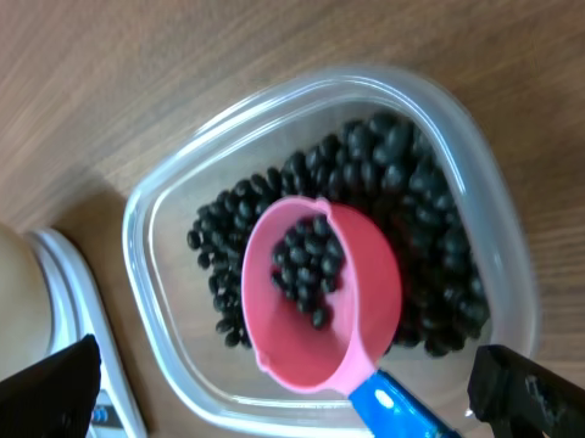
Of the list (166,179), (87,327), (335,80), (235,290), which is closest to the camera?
(335,80)

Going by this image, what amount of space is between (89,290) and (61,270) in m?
0.03

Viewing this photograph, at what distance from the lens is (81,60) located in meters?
0.31

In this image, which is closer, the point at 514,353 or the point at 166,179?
the point at 514,353

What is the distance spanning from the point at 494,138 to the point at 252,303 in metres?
0.12

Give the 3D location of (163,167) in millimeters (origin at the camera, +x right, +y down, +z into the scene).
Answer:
(-53, -21, 162)

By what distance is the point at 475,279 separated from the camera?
126 millimetres

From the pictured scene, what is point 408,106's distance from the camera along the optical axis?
102mm

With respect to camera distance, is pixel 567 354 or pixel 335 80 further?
pixel 567 354

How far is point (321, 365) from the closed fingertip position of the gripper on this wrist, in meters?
0.07

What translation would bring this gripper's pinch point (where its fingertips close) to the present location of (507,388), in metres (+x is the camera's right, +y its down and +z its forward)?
(0.046, 0.002, -0.011)

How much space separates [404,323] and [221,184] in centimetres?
10.5

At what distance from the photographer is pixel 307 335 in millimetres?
177

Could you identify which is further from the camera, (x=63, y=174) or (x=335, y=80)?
(x=63, y=174)

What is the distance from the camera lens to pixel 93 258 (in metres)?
0.35

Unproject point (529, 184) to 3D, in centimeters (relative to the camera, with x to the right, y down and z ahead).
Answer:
(9.2, -1.4, 15.3)

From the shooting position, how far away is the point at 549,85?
144mm

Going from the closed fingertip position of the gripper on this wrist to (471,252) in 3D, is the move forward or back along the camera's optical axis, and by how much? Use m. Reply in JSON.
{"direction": "forward", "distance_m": 0.032}

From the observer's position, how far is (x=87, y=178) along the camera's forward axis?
0.34 meters

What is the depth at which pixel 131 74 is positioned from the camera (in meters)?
0.28

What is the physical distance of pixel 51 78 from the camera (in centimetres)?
34.3

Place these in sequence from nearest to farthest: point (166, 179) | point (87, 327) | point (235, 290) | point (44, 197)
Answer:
1. point (166, 179)
2. point (235, 290)
3. point (87, 327)
4. point (44, 197)

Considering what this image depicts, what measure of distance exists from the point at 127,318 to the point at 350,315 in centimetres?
24.2

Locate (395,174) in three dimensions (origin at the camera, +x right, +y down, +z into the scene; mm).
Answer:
(35, -15, 135)

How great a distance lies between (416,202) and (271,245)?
0.07m

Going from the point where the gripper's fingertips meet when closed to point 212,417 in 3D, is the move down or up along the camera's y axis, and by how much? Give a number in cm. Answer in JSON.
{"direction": "down", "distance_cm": 5.1}

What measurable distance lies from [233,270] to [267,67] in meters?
0.11
